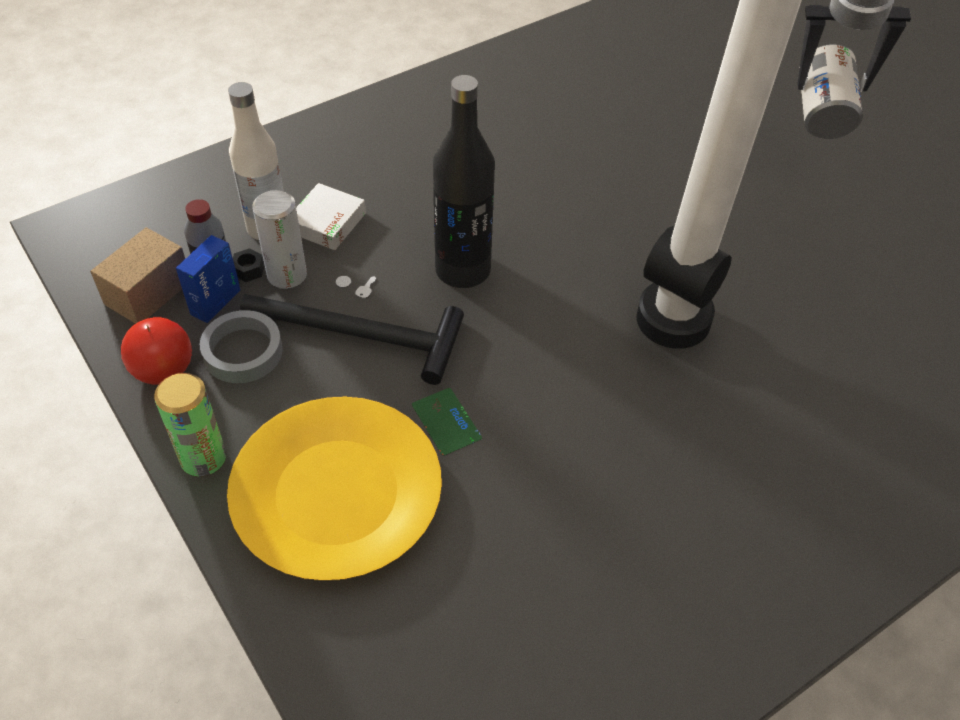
Would you say the box at (208, 278) is wider than 0.2 feet?
Answer: yes
Is the can at (280, 238) more than 0.09 feet wide, edge to edge?
Answer: yes
